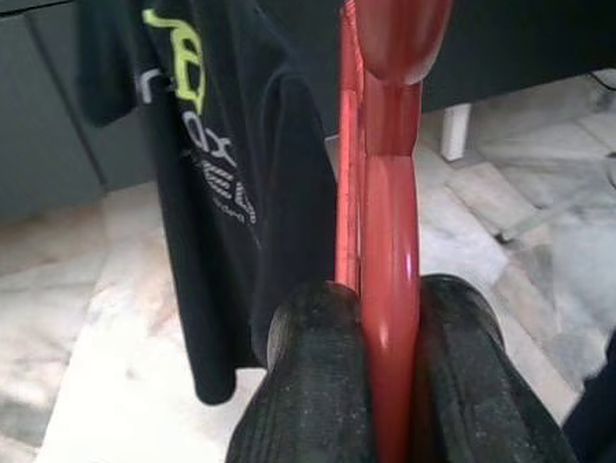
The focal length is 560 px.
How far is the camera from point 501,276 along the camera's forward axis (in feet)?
3.46

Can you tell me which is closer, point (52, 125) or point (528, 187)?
point (52, 125)

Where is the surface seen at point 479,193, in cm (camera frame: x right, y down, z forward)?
(38.9, -8.7, 123.4)

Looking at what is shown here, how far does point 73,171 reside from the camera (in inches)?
37.67

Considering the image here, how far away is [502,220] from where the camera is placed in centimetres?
116.4

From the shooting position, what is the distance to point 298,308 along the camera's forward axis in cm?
7.9

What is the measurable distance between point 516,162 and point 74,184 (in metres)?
0.96

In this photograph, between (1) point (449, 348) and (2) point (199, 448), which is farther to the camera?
(2) point (199, 448)

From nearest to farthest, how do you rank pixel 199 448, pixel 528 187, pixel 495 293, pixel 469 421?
1. pixel 469 421
2. pixel 199 448
3. pixel 495 293
4. pixel 528 187

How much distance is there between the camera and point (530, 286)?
3.379 feet

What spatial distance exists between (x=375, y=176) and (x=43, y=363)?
3.573 ft

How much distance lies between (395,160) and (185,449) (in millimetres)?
886

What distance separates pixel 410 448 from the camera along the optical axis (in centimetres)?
7.2

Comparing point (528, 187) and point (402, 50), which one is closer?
point (402, 50)

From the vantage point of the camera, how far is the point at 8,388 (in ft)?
3.24

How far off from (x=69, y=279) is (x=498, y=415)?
1.22 meters

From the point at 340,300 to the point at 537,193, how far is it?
1249mm

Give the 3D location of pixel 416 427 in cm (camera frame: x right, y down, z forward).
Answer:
(1.4, 2.6, 7.0)

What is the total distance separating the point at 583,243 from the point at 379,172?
1.15m

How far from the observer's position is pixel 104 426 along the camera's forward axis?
0.91 metres

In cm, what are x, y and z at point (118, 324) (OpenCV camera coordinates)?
(-36.2, 18.0, 106.3)

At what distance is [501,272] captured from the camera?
1063mm

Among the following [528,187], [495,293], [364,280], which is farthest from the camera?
[528,187]
